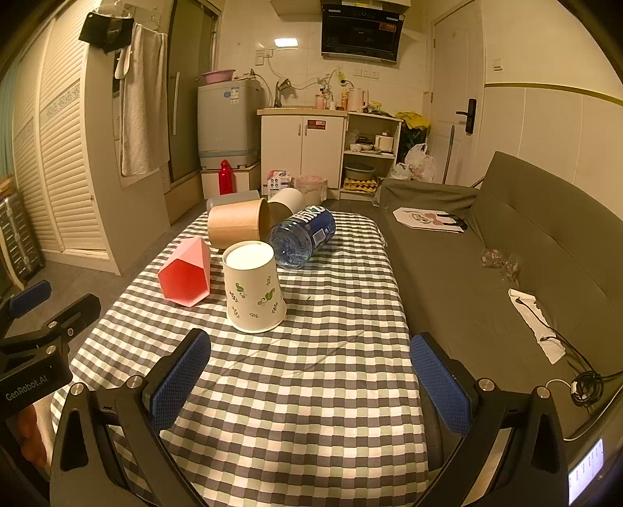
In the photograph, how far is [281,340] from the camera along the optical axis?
24.5cm

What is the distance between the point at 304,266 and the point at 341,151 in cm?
180.4

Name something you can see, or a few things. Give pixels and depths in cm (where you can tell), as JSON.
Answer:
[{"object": "brown paper tub", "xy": [237, 228], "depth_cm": 34.3}, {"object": "grey sofa", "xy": [506, 249], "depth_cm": 73.9}, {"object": "blue water bottle", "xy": [304, 236]}, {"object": "checked tablecloth", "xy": [304, 390], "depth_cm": 19.6}, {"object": "pink hexagonal cup", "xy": [187, 275], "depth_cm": 26.0}]

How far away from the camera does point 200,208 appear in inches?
73.24

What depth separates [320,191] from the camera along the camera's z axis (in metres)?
1.830

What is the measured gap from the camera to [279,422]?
0.167m

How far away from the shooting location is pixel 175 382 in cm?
6.8

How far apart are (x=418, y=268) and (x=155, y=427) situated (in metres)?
0.795

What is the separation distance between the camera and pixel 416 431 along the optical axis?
155mm

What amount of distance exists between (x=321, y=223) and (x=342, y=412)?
266mm

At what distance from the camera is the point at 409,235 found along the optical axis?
3.034ft

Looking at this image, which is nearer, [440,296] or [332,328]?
[332,328]

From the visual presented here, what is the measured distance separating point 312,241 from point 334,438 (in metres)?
0.251

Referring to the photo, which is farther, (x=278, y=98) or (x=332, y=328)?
(x=278, y=98)

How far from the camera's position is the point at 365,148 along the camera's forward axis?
6.496ft

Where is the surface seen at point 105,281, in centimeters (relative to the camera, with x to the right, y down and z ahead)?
(-119.8, 11.0, 101.0)

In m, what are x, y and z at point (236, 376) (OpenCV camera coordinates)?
(-0.072, 0.108, 0.203)
